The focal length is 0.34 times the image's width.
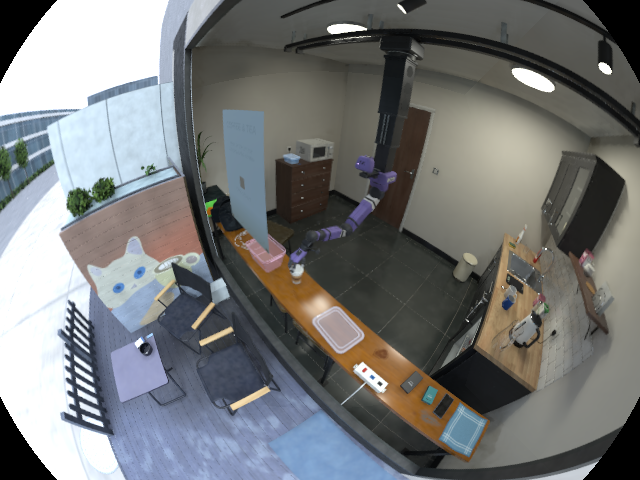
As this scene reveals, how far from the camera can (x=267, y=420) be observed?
48.26 inches

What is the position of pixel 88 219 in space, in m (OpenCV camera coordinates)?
(-1.703, -0.151, 0.908)

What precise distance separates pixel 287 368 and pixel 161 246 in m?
1.500

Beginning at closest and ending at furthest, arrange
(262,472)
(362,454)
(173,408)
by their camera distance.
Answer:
(262,472) < (362,454) < (173,408)

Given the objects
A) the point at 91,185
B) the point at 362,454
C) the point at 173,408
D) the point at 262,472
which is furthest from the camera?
the point at 91,185

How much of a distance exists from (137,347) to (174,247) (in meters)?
0.942

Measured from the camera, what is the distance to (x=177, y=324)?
1.511 m

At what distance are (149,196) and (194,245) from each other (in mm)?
666

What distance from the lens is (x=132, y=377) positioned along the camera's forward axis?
84.8cm

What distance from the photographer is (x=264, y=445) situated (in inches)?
41.20

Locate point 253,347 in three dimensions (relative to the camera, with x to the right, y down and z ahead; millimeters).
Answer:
(-434, 701, 1234)

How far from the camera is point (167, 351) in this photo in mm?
1507

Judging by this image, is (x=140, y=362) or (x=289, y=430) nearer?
(x=140, y=362)

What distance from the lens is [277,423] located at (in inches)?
47.81

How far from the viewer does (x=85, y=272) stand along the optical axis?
0.985 m

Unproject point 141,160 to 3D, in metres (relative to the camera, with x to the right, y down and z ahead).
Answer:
(-1.966, -0.876, 1.672)

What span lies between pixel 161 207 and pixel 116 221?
16.16 inches

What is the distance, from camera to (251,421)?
1.194 meters

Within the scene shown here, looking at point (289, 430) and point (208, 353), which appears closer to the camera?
point (289, 430)

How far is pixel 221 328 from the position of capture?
6.034 ft

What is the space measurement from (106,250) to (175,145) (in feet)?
4.580

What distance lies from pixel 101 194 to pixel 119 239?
42.3 cm

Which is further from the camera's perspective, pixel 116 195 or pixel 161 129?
pixel 161 129
